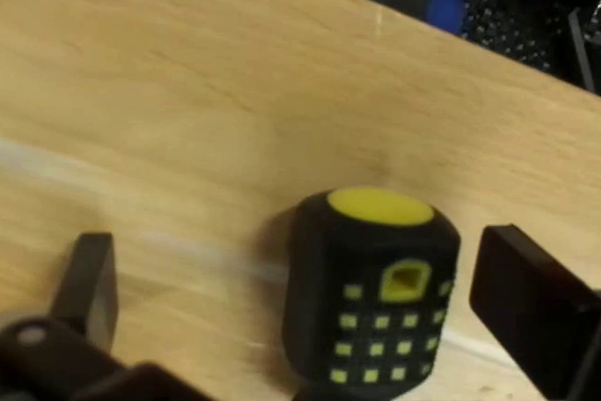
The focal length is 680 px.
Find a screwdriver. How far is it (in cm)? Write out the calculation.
Pixel: (373, 308)
Edges: (286, 291), (449, 303)
Size in the image = sqrt((449 - 286)**2 + (303 - 291)**2) = 163 px
Actual size ~ 3.8 cm
Depth = focal length * actual size / size in the image = 680 * 3.8 / 163 = 15.9 cm
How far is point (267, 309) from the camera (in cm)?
18.2
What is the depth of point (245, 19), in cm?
16.3
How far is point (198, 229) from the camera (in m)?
0.17
